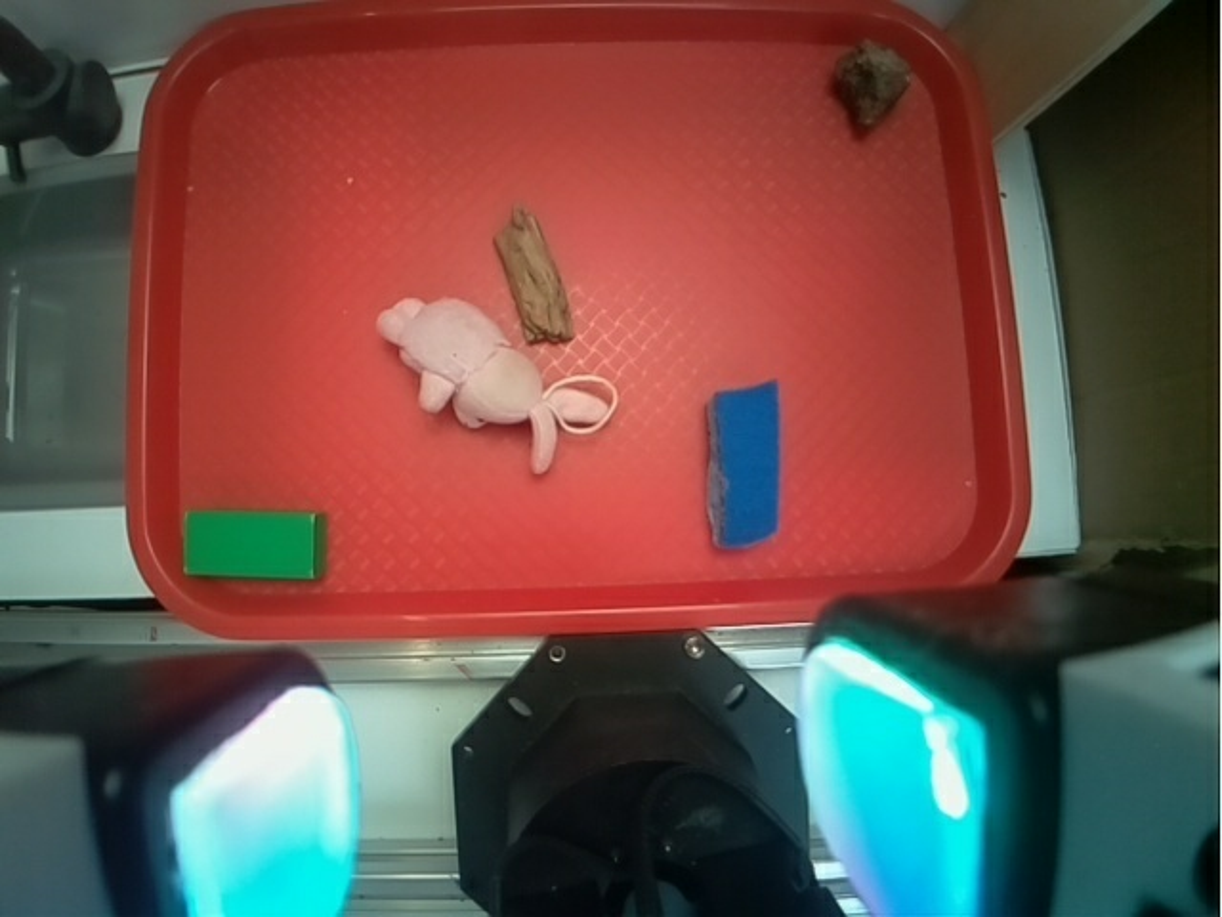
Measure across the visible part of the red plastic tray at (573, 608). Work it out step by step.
Real span ~ 40.4 cm
Edge pixels: (132, 319), (1012, 319)
Apparent span = 1012 - 132 = 880 px
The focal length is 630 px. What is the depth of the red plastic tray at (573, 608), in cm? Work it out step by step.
Distance from the camera = focal length * real span / apparent span = 630 * 40.4 / 880 = 28.9 cm
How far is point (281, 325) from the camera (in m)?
0.288
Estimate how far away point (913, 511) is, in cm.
28.6
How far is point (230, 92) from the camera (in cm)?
29.6
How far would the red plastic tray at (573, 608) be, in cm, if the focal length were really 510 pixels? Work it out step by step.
Distance from the camera = focal length * real span / apparent span = 510 * 40.4 / 880 = 23.4 cm
